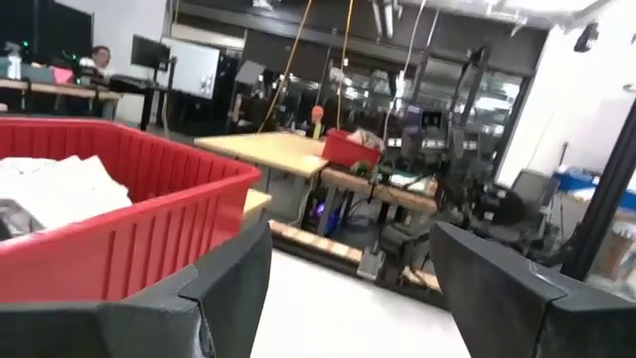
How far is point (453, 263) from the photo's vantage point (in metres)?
0.09

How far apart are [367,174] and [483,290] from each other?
237.7cm

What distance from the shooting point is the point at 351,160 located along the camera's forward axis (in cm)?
256.3

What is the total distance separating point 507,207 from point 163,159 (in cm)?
240.6

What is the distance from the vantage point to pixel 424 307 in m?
0.79

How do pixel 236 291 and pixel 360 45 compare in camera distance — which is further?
pixel 360 45

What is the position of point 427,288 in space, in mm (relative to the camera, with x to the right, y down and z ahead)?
(281, 280, 844)

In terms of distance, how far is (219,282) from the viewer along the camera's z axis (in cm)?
6.6

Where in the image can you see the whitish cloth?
[55,191]

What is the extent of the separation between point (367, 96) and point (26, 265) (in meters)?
4.37

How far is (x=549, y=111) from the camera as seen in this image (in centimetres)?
357.2

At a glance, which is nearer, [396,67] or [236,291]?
[236,291]

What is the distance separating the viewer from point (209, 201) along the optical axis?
564 millimetres

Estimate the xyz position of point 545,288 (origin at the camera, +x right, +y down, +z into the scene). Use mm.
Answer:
(44, 21, 62)

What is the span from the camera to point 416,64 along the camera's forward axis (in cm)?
423.9

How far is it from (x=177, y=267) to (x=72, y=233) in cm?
23.3

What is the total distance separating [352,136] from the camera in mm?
2659

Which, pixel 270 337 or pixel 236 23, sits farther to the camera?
pixel 236 23
